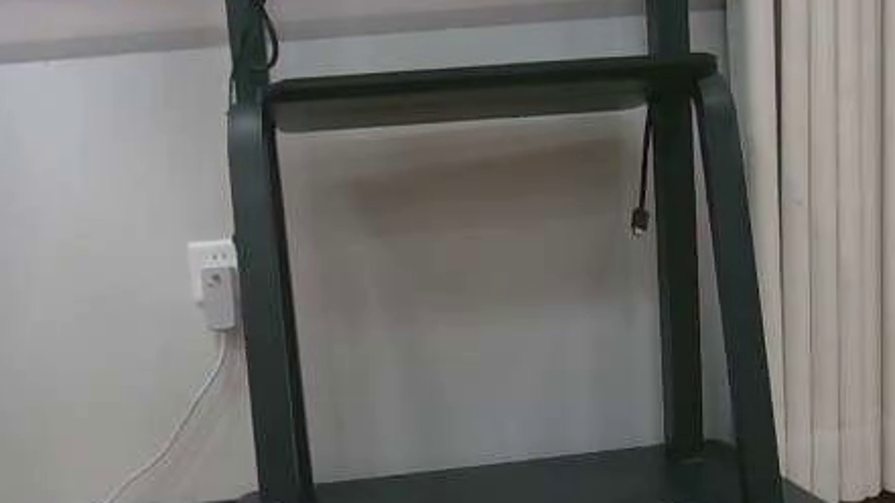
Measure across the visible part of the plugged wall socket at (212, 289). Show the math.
Actual size: about 12.1 cm
Endpoints: (212, 242), (212, 329)
Apparent size = 329 - 242 = 87 px
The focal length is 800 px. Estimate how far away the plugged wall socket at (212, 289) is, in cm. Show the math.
Depth = focal length * actual size / apparent size = 800 * 12.1 / 87 = 111.3 cm
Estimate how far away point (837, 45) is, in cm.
97.1
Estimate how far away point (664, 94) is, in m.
0.956
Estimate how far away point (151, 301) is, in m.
1.105
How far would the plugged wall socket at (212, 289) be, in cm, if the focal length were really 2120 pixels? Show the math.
Depth = focal length * actual size / apparent size = 2120 * 12.1 / 87 = 294.9 cm
